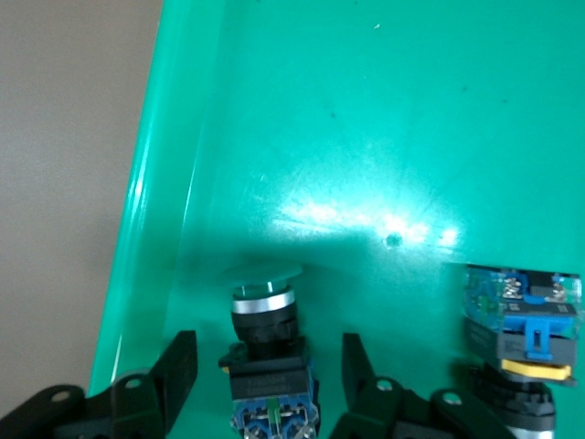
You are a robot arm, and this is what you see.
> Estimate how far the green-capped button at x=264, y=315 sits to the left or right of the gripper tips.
Left by 2 millimeters.
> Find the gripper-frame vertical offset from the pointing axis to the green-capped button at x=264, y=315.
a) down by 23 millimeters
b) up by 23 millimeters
b
